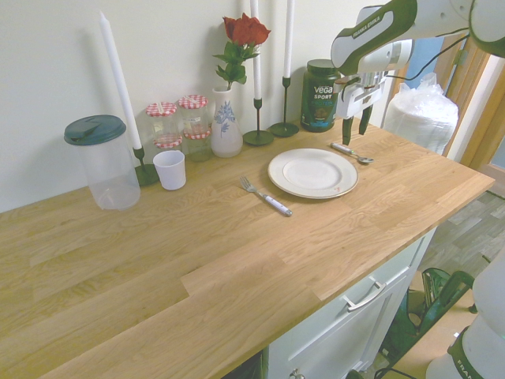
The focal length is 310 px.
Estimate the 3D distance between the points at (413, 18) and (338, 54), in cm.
19.3
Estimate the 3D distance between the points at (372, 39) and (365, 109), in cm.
35.1
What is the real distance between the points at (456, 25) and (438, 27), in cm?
2.5
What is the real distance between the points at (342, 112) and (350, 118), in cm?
5.0
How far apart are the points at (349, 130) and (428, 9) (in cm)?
40.6
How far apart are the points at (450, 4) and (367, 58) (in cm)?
20.8
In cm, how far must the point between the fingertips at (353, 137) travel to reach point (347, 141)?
4.9
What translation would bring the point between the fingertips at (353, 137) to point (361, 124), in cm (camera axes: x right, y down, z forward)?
2.6, -4.2, 0.7
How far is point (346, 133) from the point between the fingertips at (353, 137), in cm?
6.3
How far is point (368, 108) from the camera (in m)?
0.90
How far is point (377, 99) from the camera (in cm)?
89.3
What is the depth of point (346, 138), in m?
0.89
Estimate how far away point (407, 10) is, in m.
0.50
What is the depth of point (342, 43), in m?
0.66
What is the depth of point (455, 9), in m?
0.45
